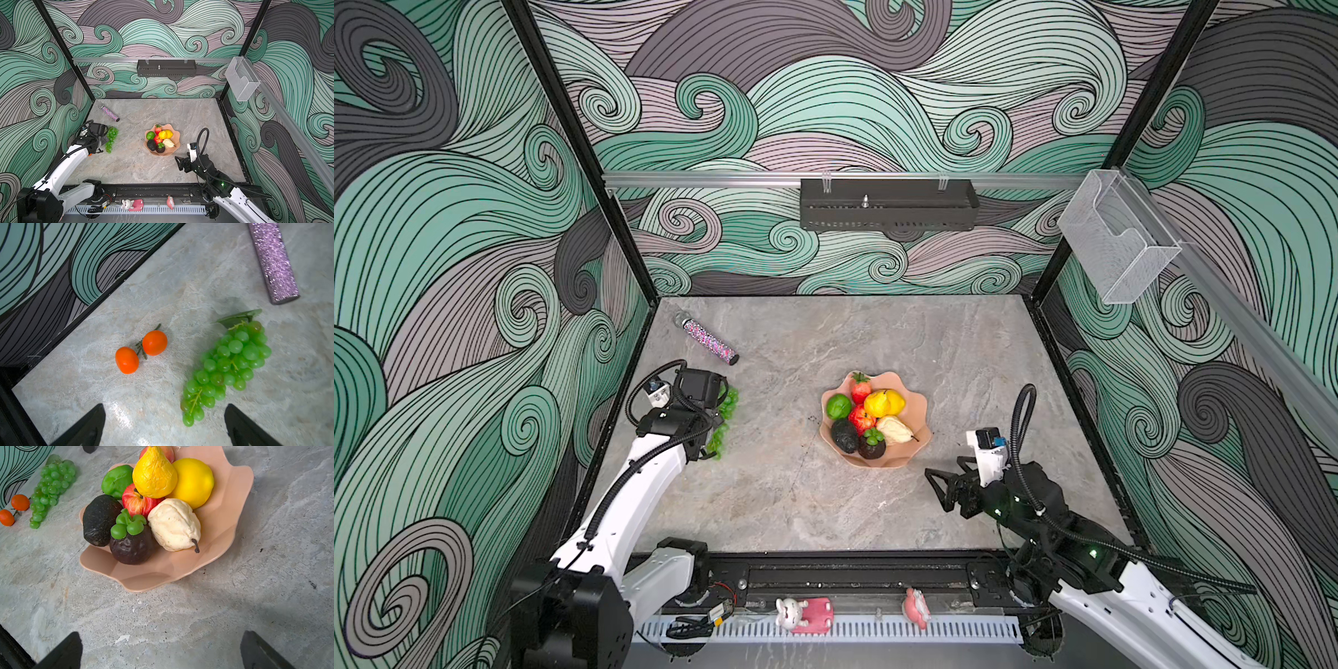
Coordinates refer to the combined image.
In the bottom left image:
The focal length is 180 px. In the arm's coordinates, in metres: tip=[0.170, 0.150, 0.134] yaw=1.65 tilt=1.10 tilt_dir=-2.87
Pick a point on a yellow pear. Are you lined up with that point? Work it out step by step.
Yellow pear: at (153, 474)
Where the gripper would land, going straight down: (201, 655)
Gap right in the image ≈ -0.016 m
Gap up in the image ≈ 0.169 m
Image right, in the arm's axes = (cos(yaw), sin(yaw)) = (cos(1.65), sin(1.65)) = (-0.079, 0.997)
Image up, in the arm's axes = (-sin(yaw), cos(yaw)) = (-0.997, -0.079)
Move = gap right × image right + gap up × image up = -0.016 × (-0.079, 0.997) + 0.169 × (-0.997, -0.079) = (-0.167, -0.029) m
Target = tip + move = (0.170, 0.150) + (-0.167, -0.029) = (0.003, 0.121) m
Distance to move = √((-0.167)² + (-0.029)²) = 0.169 m
Lined up (within 0.02 m)? 0.169 ≥ 0.02, so no
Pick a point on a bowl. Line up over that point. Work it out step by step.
Bowl: at (224, 513)
Where the gripper would land, going straight down: (201, 655)
Gap right in the image ≈ 0.055 m
Gap up in the image ≈ 0.141 m
Image right, in the arm's axes = (cos(yaw), sin(yaw)) = (cos(1.65), sin(1.65)) = (-0.079, 0.997)
Image up, in the arm's axes = (-sin(yaw), cos(yaw)) = (-0.997, -0.079)
Move = gap right × image right + gap up × image up = 0.055 × (-0.079, 0.997) + 0.141 × (-0.997, -0.079) = (-0.145, 0.044) m
Target = tip + move = (0.170, 0.150) + (-0.145, 0.044) = (0.025, 0.194) m
Distance to move = √((-0.145)² + 0.044²) = 0.152 m
Lined up already (within 0.02 m)? 0.152 ≥ 0.02, so no
